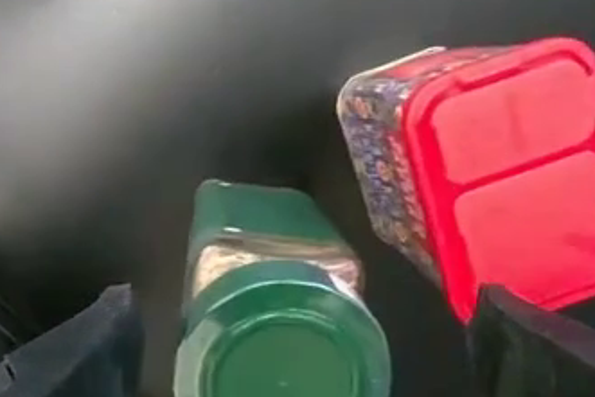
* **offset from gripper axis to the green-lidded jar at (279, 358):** 0 cm left, 1 cm down.
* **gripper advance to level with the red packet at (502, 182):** 4 cm.
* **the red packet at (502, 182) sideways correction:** 5 cm right.
